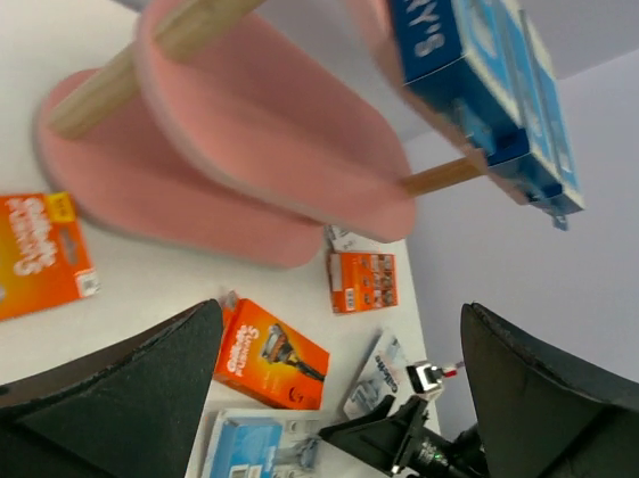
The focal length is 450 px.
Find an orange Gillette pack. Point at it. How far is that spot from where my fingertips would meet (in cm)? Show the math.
Where the fingertips would meet: at (342, 309), depth: about 14.9 cm
Orange Gillette pack: at (44, 270), depth: about 37.5 cm
Forward = object depth - fingertip depth = 37.5 - 14.9 = 22.6 cm
Right of the fingertips: about -25.9 cm
Down from the fingertips: about -0.7 cm
Distance = sqrt(forward^2 + right^2 + down^2) = sqrt(22.6^2 + (-25.9)^2 + (-0.7)^2) = 34.4 cm
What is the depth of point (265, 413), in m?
0.531
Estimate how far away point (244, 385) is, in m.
0.521
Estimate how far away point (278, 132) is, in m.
0.404
